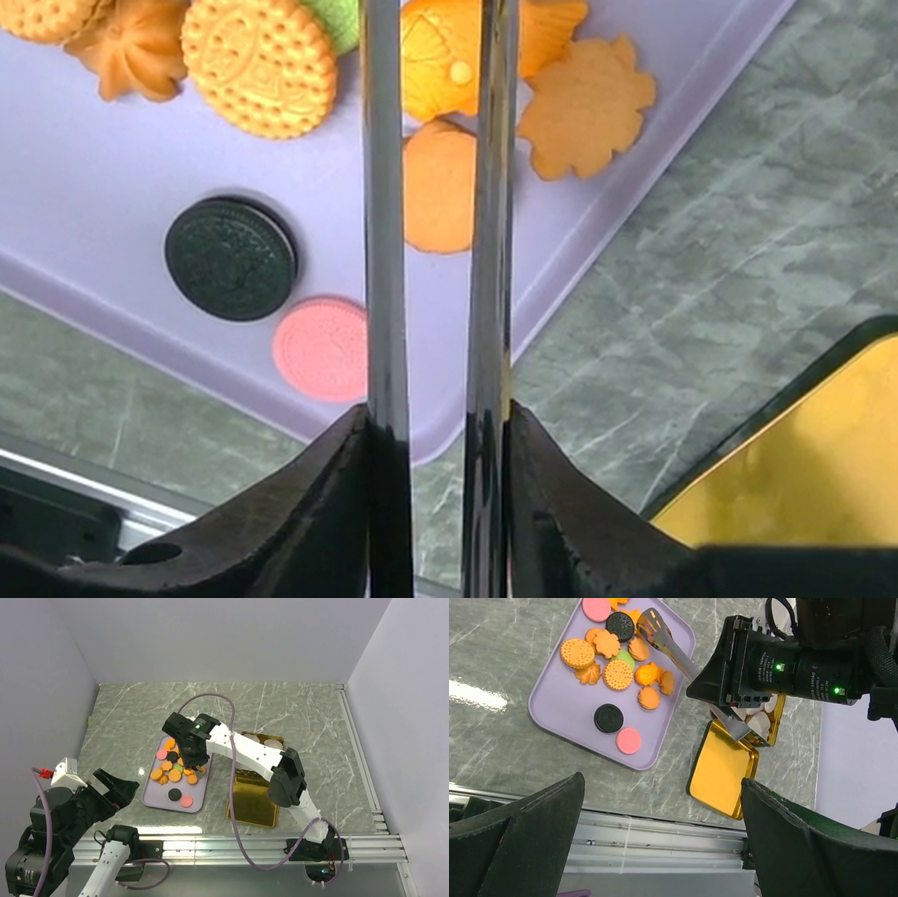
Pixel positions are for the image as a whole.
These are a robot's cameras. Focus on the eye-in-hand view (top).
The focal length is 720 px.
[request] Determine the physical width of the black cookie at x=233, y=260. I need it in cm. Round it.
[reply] about 5 cm
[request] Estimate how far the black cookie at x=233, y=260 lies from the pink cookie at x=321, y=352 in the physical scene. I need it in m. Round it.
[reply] about 0.05 m
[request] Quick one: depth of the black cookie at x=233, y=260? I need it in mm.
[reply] about 251 mm
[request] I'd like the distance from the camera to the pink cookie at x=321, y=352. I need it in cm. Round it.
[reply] about 28 cm
